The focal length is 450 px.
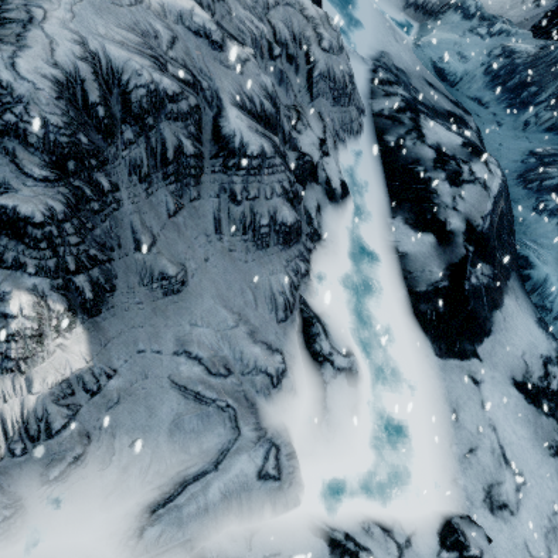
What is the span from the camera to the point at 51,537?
384 centimetres

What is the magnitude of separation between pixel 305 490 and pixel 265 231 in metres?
3.27

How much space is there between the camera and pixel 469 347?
25.7 ft

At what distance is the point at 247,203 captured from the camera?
5738 mm

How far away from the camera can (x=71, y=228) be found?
13.5 ft

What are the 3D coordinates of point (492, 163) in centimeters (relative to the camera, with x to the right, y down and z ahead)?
(473, -251, 986)

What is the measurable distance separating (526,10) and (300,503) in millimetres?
15928

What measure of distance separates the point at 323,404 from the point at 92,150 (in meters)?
3.86

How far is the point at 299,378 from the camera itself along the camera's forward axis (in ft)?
19.3

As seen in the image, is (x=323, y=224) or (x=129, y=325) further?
(x=323, y=224)

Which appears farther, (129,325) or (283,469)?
(283,469)

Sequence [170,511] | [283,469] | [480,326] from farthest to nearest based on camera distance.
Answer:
1. [480,326]
2. [283,469]
3. [170,511]

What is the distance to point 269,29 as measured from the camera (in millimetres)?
7950

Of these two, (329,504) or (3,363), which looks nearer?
(3,363)

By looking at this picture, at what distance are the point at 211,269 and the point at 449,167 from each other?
6.24 metres

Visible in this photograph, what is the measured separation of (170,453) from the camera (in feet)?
14.7

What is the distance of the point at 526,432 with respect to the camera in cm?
764

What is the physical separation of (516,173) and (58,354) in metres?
12.1

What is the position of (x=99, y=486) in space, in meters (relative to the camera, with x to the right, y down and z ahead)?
(-1.60, 1.89, 4.12)

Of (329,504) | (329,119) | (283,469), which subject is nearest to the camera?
(283,469)

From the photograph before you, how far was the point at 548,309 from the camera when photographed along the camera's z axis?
10.4 m

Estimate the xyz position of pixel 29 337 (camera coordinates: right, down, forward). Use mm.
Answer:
(-1995, 501, 3877)

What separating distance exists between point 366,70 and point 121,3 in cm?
736
